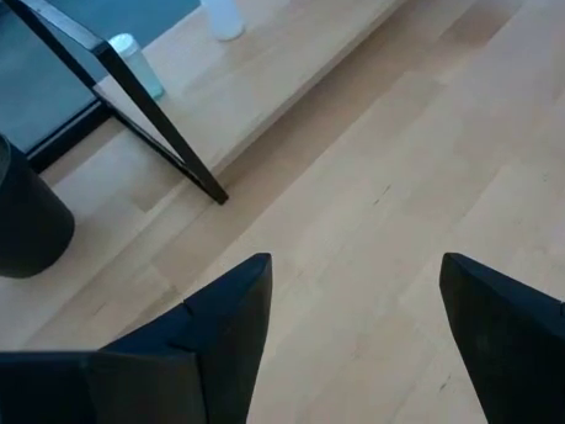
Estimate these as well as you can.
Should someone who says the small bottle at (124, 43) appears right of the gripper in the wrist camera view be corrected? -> Yes
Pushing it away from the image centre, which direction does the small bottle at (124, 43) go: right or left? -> Left
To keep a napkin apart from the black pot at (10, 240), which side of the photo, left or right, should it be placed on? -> Right
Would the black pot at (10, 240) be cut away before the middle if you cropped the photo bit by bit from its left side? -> Yes
